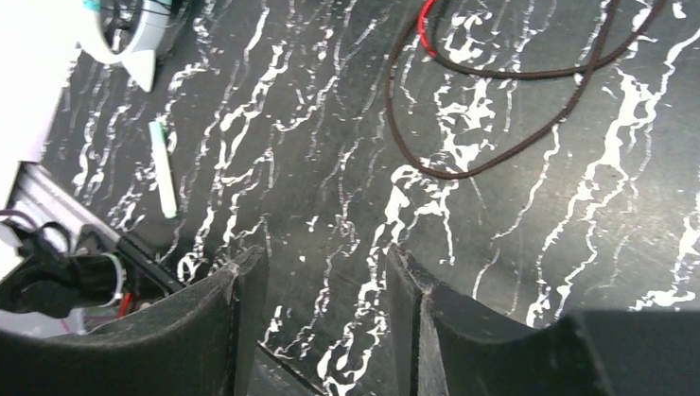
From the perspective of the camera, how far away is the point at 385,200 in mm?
356

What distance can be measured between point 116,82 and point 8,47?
0.17m

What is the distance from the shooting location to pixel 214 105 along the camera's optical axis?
0.47 meters

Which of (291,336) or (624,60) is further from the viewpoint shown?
(291,336)

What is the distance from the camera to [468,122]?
33.0 centimetres

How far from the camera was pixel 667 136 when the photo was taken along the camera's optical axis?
10.58 inches

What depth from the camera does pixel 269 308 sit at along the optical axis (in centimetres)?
40.0

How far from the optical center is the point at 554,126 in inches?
11.82

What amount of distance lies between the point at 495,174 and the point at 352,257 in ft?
0.46

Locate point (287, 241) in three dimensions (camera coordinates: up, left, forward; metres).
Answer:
(-0.043, 0.062, 0.399)

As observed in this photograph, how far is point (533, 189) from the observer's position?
0.993 ft

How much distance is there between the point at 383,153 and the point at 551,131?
0.13 meters

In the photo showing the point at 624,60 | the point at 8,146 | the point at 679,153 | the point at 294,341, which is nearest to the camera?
the point at 679,153

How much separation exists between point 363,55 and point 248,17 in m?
0.16

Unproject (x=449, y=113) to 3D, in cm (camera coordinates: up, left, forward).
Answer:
(6.9, -8.1, 33.8)

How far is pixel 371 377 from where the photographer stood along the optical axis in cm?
34.4

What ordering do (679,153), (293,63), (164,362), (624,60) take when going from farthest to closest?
(293,63) → (624,60) → (679,153) → (164,362)

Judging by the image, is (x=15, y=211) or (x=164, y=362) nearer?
(x=164, y=362)

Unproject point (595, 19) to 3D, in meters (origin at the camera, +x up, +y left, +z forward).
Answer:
(0.128, -0.176, 0.296)

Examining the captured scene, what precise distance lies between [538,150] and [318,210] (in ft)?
0.64

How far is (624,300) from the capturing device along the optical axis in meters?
0.27

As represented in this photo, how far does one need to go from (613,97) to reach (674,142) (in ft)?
0.16

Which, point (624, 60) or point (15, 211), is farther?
point (15, 211)
